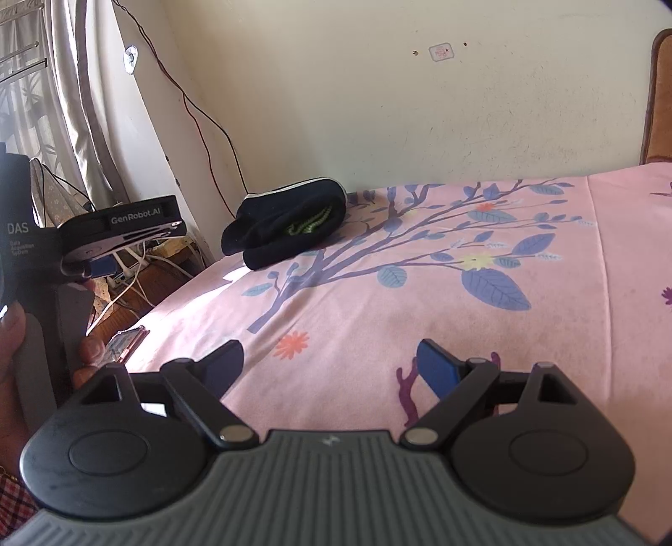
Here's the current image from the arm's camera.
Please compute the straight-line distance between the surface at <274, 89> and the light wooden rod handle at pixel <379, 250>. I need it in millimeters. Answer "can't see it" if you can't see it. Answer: can't see it
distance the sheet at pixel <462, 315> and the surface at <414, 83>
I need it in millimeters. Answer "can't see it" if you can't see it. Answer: 381 mm
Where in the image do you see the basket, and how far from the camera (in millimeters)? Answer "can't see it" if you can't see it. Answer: can't see it
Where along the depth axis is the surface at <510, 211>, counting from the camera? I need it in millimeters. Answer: 317 mm
